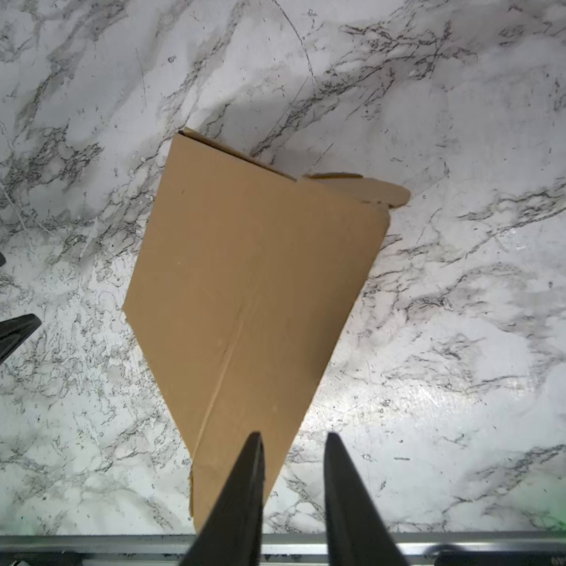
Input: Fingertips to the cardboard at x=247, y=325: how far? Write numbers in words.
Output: seventy-five millimetres
